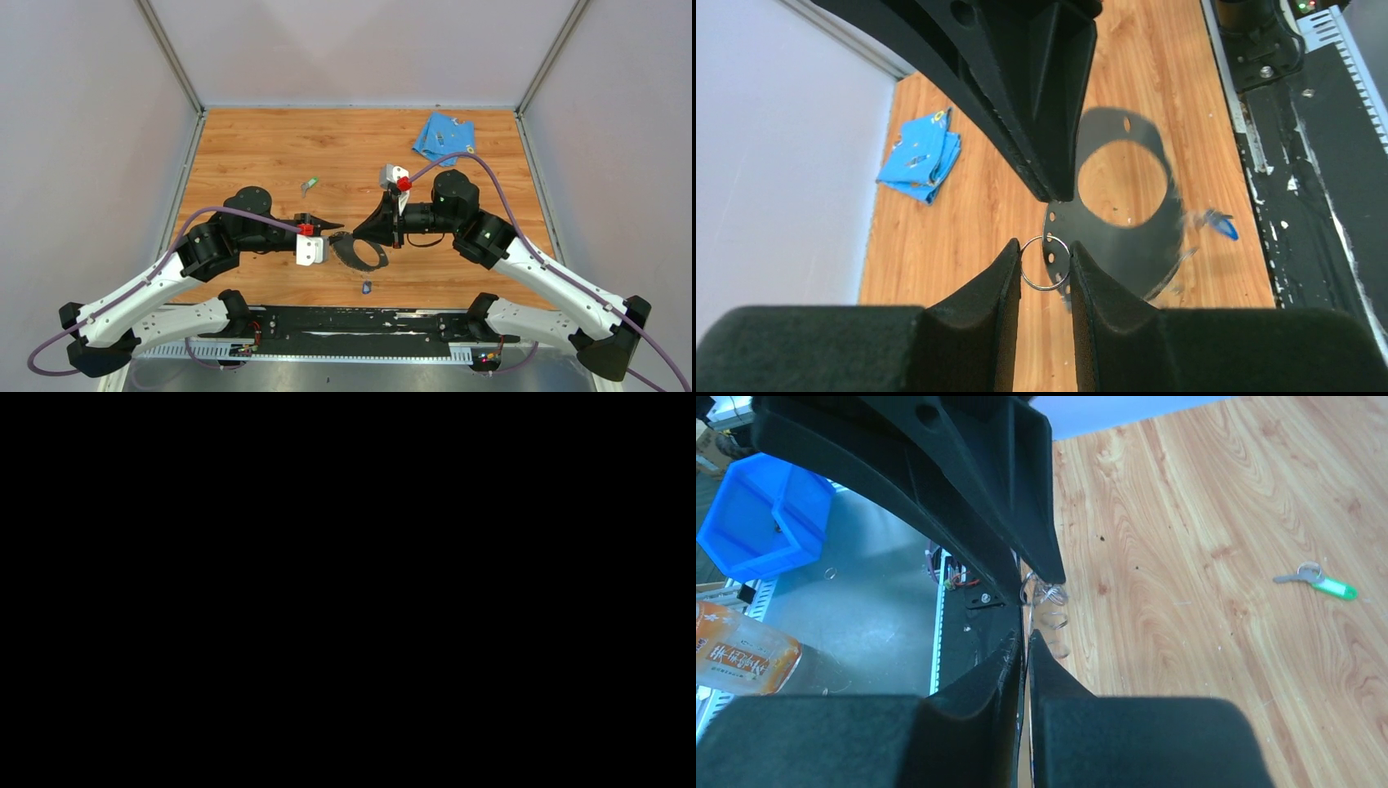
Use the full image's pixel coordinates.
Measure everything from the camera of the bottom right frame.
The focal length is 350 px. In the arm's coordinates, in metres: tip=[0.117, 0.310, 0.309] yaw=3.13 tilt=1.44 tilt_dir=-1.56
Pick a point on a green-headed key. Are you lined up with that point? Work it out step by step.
Green-headed key: at (1328, 586)
Where the gripper would land if it went straight down: (1083, 746)
Offset right in the image ≈ 0.305 m
Offset up in the image ≈ 0.166 m
Image right, in the arm's axes = (cos(yaw), sin(yaw)) = (cos(3.13), sin(3.13)) = (-1.000, 0.012)
Image up, in the arm's axes = (-sin(yaw), cos(yaw)) = (-0.012, -1.000)
Move = offset right × image right + offset up × image up = 0.305 × (-1.000, 0.012) + 0.166 × (-0.012, -1.000) = (-0.307, -0.162) m
Goal = tip + move = (0.117, 0.310) + (-0.307, -0.162) = (-0.190, 0.148) m
Length of the move = √((-0.307)² + (-0.162)²) = 0.347 m
Lined up (within 0.02 m)? 0.347 ≥ 0.02, so no
